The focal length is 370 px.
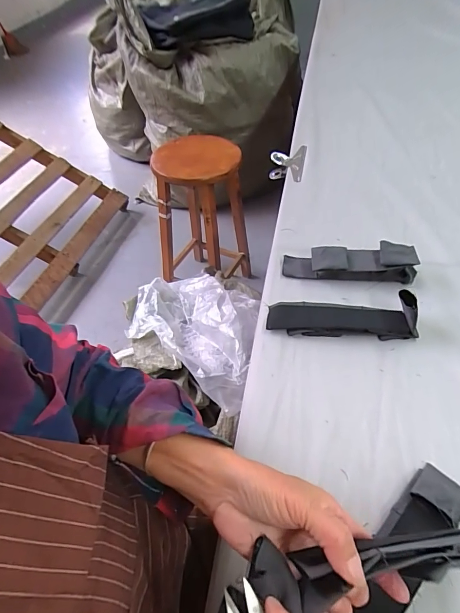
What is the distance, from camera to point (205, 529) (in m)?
0.414

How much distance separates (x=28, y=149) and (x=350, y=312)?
1942 millimetres

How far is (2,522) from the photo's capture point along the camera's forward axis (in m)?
0.189

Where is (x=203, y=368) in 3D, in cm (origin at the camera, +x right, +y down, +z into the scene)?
(-6.0, 13.9, 82.1)

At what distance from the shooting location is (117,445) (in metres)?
0.322

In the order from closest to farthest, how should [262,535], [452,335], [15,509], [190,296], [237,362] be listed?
[15,509] < [262,535] < [452,335] < [237,362] < [190,296]

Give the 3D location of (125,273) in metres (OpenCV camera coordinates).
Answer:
(-0.493, -0.155, 1.724)

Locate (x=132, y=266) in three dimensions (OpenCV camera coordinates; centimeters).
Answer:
(-46.3, -18.9, 174.0)

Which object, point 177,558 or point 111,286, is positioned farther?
point 111,286

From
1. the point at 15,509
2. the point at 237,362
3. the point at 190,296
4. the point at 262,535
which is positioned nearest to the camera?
the point at 15,509

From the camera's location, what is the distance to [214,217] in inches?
46.39

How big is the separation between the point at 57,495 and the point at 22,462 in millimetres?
31

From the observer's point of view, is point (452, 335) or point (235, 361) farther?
point (235, 361)

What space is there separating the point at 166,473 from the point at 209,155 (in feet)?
3.546

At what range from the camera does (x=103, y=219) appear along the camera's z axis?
177.9 centimetres

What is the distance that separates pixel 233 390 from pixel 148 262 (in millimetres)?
1082

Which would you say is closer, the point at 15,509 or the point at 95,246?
the point at 15,509

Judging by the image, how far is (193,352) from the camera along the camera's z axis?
0.884 metres

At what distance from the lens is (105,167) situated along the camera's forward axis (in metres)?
2.361

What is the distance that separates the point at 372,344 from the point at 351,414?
10.5cm

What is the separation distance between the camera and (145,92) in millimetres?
1605

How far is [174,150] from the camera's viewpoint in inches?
47.42

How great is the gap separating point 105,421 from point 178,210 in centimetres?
179.6
